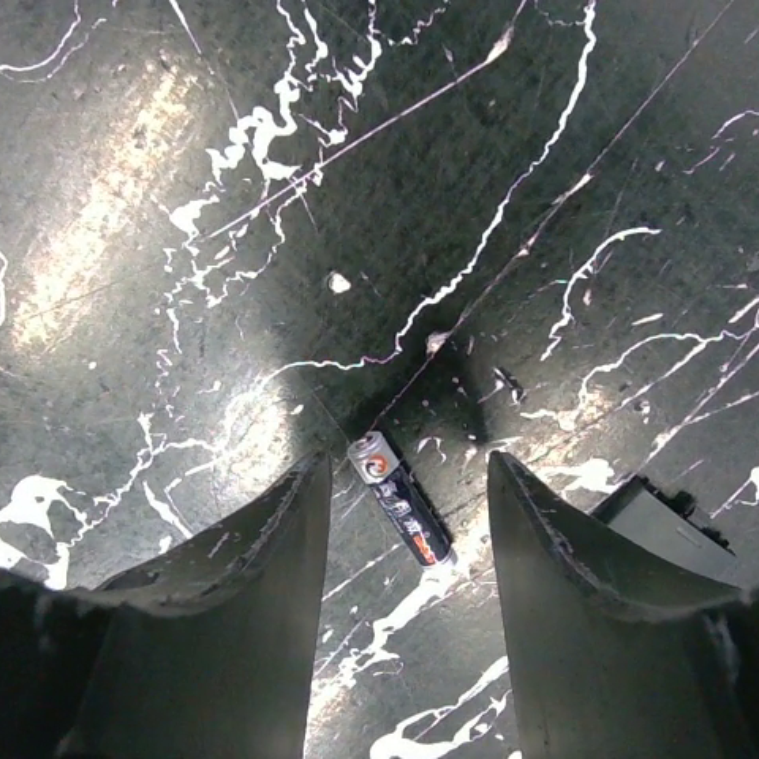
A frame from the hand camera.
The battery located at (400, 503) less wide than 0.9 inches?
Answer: yes
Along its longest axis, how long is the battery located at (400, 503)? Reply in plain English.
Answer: The real-world length of the battery located at (400, 503) comes to approximately 1.6 inches.
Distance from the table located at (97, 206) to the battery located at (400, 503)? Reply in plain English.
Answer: In the real scene, the battery located at (400, 503) and the table located at (97, 206) are separated by 3.9 inches, point to point.
